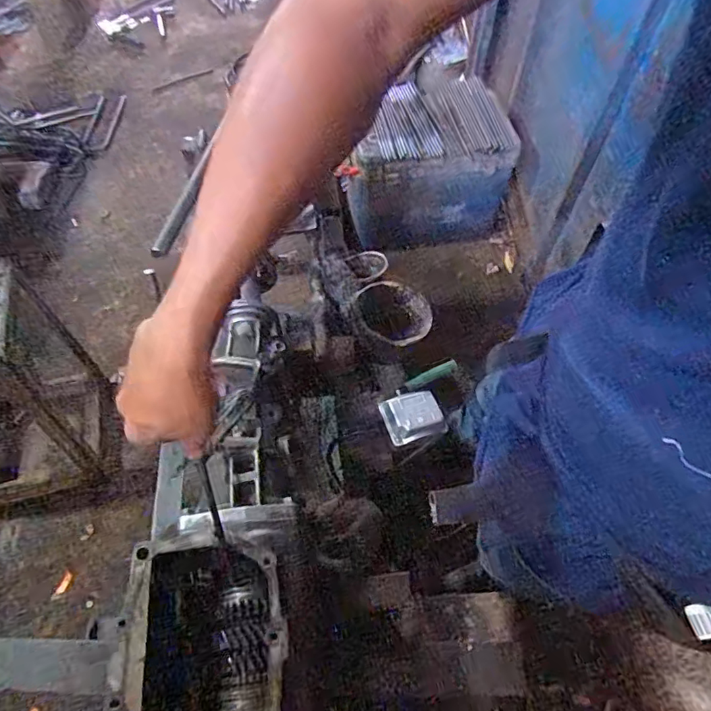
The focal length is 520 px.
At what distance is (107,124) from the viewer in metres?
2.175

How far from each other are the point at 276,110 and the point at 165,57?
262.4 centimetres

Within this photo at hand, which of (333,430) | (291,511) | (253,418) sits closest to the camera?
(291,511)

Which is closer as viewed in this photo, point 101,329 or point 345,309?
point 345,309

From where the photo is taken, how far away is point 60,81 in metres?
2.289

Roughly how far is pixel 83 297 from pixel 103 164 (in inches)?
25.68

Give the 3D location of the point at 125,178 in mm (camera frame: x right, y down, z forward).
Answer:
(-893, -686, 2021)

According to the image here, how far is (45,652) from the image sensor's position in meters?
1.181

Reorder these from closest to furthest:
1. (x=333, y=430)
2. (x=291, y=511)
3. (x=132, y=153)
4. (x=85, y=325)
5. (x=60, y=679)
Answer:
(x=291, y=511) → (x=333, y=430) → (x=60, y=679) → (x=85, y=325) → (x=132, y=153)

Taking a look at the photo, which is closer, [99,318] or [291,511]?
[291,511]

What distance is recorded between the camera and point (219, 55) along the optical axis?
8.148 ft

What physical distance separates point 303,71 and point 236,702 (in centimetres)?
52.9

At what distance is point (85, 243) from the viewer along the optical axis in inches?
72.24

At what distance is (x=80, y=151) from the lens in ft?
6.734

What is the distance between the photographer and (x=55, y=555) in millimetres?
1276

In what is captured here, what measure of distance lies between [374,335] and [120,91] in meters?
2.133

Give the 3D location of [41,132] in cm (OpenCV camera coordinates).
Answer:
(-124.9, -88.6, 207.0)

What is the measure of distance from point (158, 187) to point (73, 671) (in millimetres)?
1619

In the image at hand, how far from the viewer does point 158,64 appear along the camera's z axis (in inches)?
95.40

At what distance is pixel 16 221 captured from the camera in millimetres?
1777

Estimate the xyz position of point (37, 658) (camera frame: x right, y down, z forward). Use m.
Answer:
(-0.714, 0.680, 1.170)

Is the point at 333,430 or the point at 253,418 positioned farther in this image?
the point at 333,430

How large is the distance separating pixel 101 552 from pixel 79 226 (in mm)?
1162
